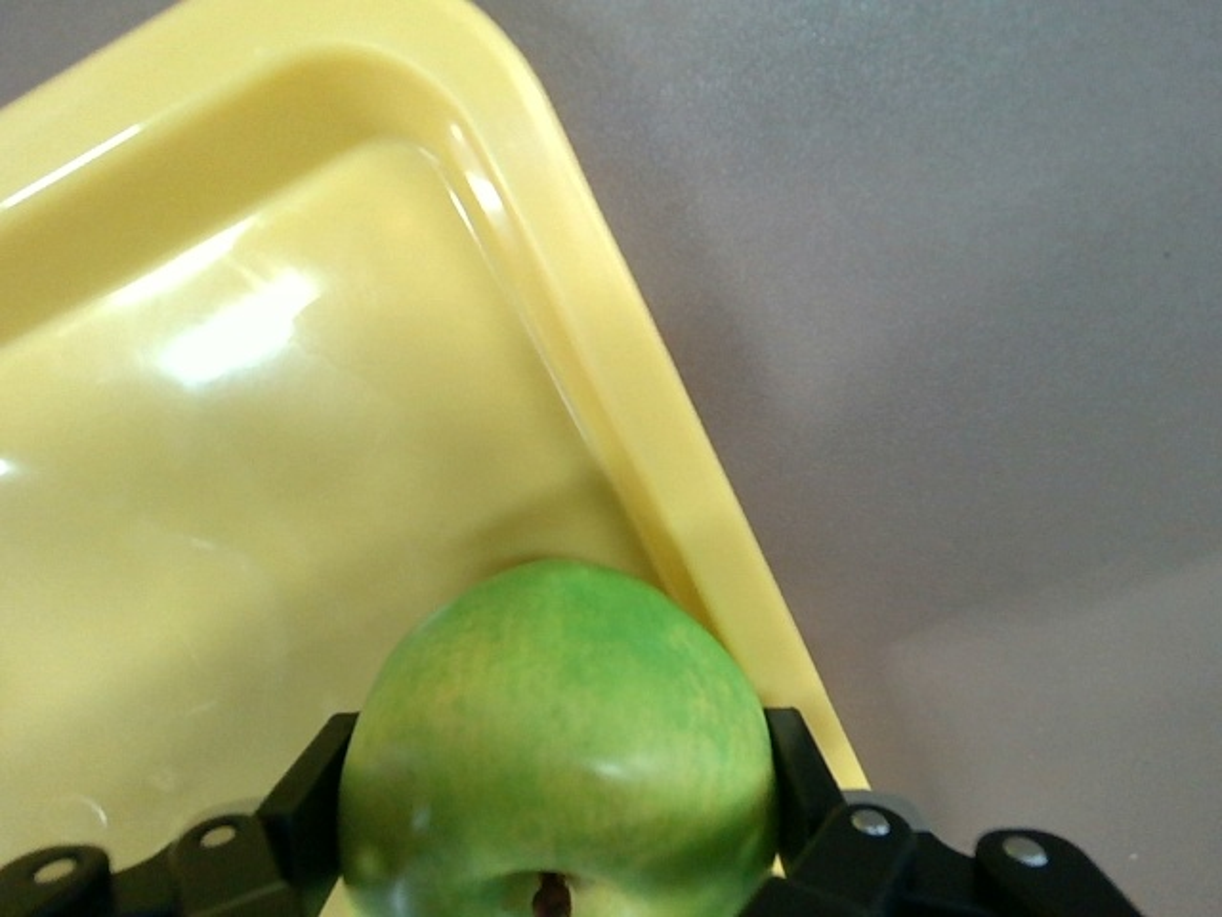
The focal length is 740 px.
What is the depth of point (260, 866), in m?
0.098
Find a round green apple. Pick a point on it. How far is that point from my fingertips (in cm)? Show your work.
Where the fingertips would meet: pixel (566, 730), depth: about 16.4 cm
Round green apple: pixel (554, 755), depth: about 10.8 cm
Ahead = object depth - fingertip depth = 10.8 - 16.4 = -5.6 cm
Right of the fingertips: about 0.2 cm
Down from the fingertips: about -1.7 cm
Distance = sqrt(ahead^2 + right^2 + down^2) = sqrt((-5.6)^2 + 0.2^2 + (-1.7)^2) = 5.9 cm
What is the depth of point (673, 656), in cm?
12.4
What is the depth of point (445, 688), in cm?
11.6
